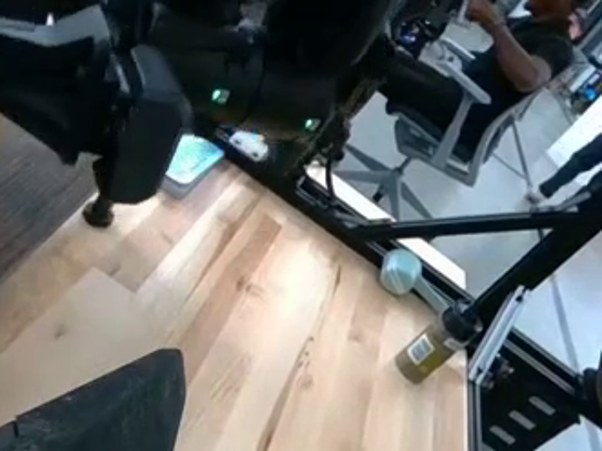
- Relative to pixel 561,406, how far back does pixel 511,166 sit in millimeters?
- Roughly 3735 mm
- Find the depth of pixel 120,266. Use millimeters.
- Roughly 573 mm
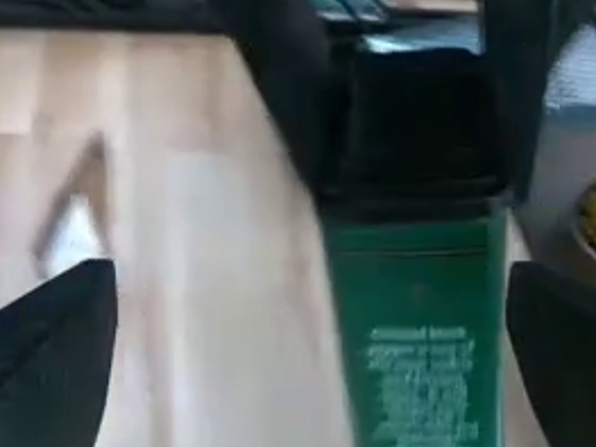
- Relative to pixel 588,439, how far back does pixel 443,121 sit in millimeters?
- Roughly 43 mm
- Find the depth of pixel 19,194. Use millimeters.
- Roughly 457 mm
